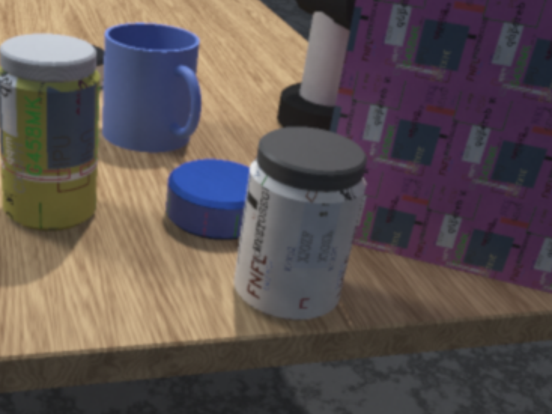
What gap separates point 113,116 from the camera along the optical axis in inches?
28.09

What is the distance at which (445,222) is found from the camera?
0.594m

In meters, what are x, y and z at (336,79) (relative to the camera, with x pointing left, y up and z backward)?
(-0.061, 0.131, -0.787)

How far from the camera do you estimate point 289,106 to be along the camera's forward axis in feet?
2.623

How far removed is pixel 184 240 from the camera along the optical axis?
589mm

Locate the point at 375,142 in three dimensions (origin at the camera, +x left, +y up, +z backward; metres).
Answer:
(-0.074, 0.049, -0.579)

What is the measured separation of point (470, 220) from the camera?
589mm

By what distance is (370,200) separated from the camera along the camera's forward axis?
1.973 ft

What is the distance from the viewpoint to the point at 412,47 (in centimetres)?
54.3

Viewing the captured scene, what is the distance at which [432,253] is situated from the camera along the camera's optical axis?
60.9 cm

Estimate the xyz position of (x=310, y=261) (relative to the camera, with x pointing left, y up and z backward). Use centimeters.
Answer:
(-2.2, -3.5, -48.8)

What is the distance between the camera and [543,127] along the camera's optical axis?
1.794 feet
